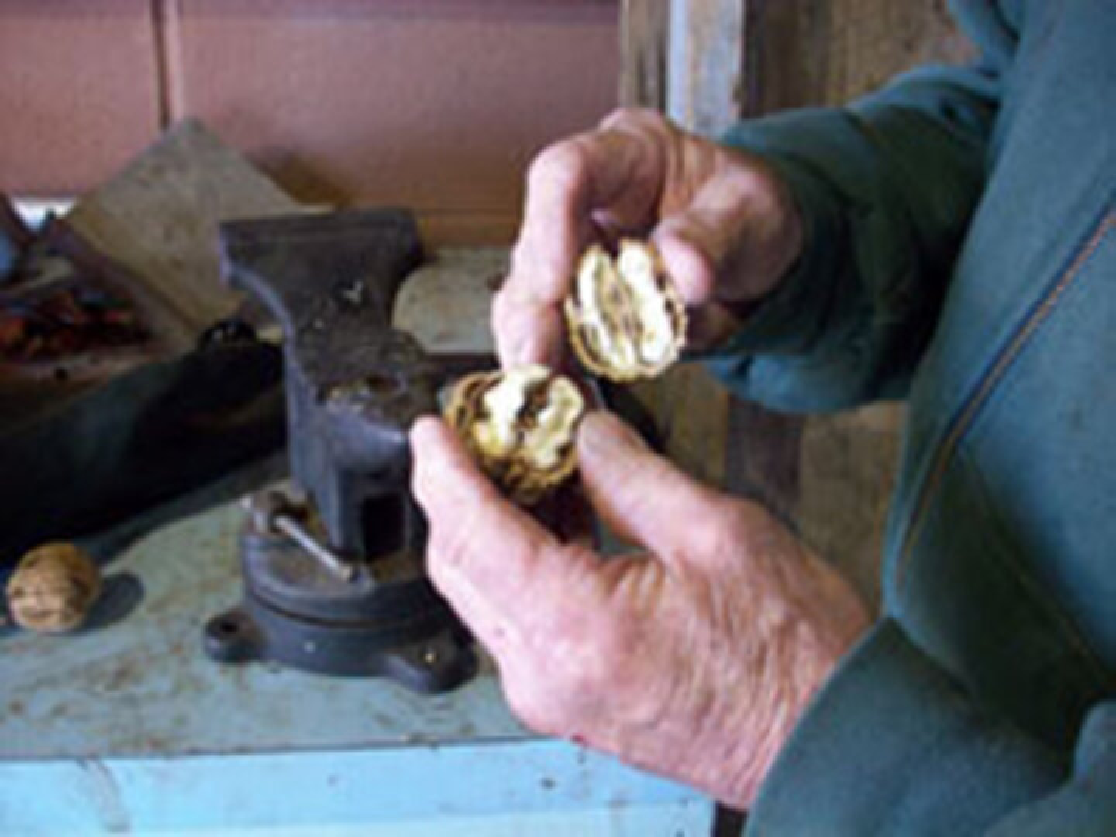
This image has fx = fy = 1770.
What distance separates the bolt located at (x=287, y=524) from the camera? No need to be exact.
The camera is separated from the bolt located at (x=287, y=524) by 27 inches.
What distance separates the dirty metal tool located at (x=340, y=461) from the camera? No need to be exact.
The dirty metal tool located at (x=340, y=461) lies at roughly 26 inches from the camera.
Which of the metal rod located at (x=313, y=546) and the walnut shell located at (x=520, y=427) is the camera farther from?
Between the walnut shell located at (x=520, y=427) and the metal rod located at (x=313, y=546), the one that lies farther from the camera is the metal rod.
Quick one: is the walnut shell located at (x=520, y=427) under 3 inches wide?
Yes.
